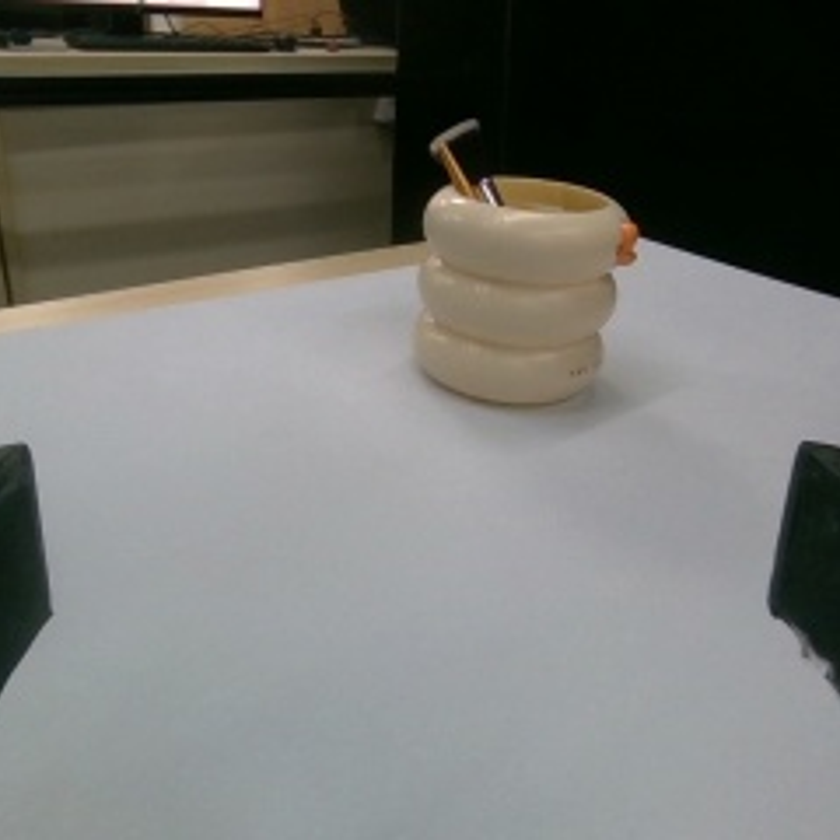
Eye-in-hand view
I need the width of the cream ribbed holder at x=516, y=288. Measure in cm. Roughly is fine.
Best guess: 9 centimeters.
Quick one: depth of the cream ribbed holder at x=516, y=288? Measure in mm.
Close to 363 millimeters.
